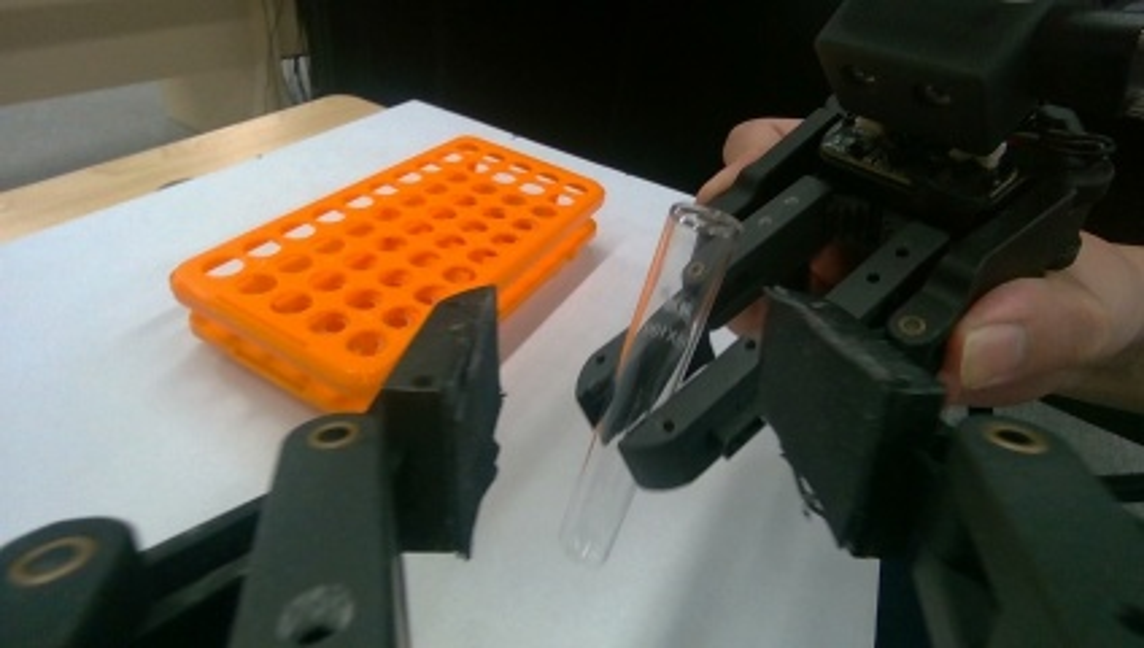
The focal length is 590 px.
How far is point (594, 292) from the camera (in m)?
0.392
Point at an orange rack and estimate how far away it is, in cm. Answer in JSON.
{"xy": [311, 295], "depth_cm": 27.4}
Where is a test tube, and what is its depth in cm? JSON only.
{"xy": [700, 230], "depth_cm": 11.5}
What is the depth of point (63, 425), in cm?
25.6
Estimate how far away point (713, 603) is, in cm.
23.8
